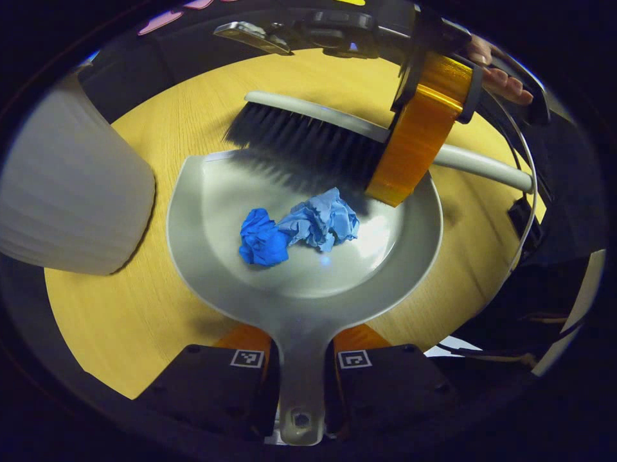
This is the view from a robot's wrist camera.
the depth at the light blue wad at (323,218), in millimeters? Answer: About 129 mm
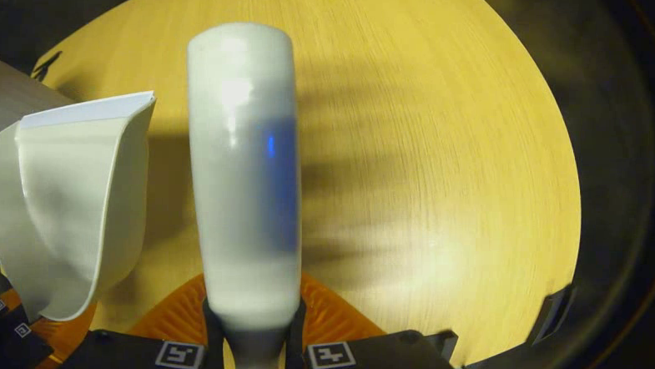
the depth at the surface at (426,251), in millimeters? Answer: About 204 mm
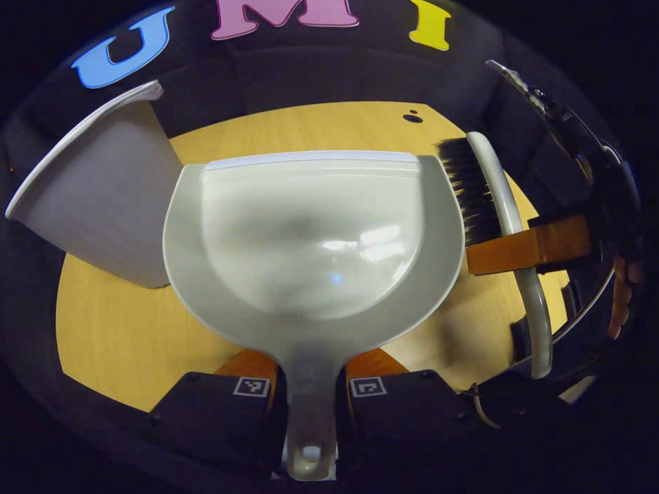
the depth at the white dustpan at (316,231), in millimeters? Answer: About 151 mm
